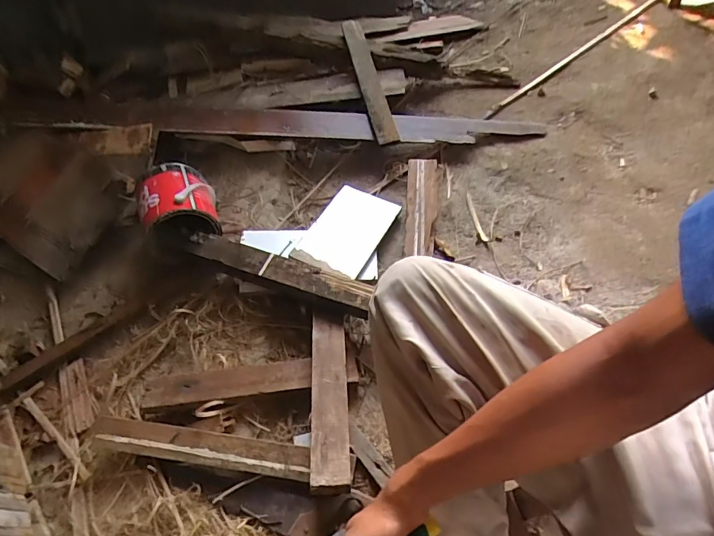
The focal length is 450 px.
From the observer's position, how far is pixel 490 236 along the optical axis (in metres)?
0.96

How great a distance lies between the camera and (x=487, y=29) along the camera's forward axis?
1340 mm

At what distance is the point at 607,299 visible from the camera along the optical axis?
0.84m

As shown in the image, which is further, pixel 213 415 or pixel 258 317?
pixel 258 317

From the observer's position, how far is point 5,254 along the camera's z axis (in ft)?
3.45

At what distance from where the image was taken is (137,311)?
933mm

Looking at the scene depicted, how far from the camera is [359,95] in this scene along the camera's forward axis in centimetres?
113.5

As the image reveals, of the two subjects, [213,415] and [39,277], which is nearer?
[213,415]

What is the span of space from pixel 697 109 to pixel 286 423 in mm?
1152

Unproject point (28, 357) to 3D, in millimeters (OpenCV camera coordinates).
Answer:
(-651, 177, 884)

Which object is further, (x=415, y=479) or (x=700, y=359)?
(x=415, y=479)

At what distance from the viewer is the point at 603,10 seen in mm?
1297

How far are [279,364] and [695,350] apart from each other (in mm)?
640

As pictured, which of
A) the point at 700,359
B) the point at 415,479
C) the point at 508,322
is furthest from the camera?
the point at 508,322

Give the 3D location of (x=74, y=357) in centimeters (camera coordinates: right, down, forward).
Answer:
(-56.1, 17.7, 88.6)

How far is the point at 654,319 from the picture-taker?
0.32 metres

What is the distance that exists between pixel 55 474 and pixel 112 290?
37.0 cm

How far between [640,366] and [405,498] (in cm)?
25.1

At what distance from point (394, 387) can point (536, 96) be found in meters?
0.94

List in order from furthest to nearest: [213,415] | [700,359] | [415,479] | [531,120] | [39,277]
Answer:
1. [531,120]
2. [39,277]
3. [213,415]
4. [415,479]
5. [700,359]

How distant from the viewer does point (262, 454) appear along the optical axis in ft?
2.35

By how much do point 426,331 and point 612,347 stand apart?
209 millimetres

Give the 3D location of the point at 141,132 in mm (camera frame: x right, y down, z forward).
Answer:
(-512, -321, 1062)
